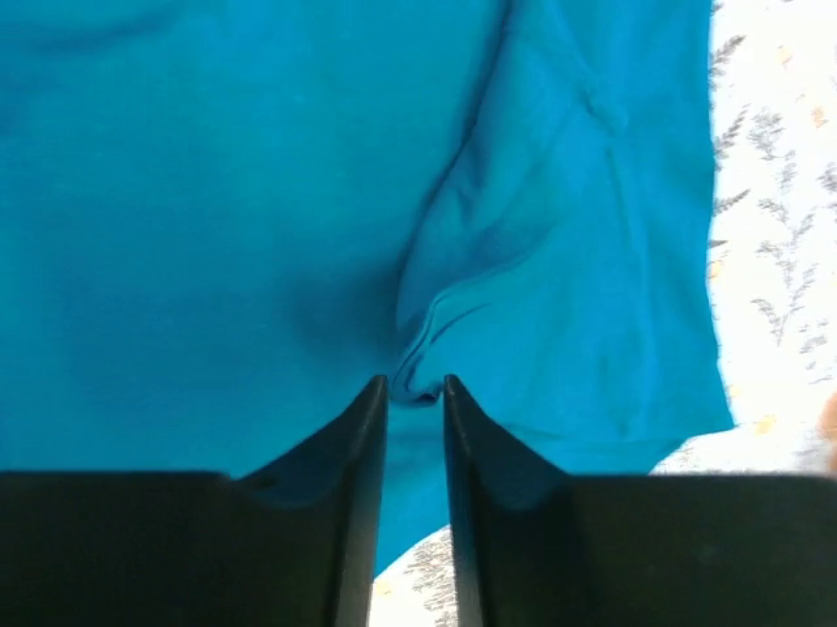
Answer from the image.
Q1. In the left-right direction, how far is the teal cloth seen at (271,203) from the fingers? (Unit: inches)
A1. 2.1 left

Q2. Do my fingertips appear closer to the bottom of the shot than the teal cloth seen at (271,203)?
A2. yes

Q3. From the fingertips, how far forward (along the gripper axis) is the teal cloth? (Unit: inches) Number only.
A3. 2.9

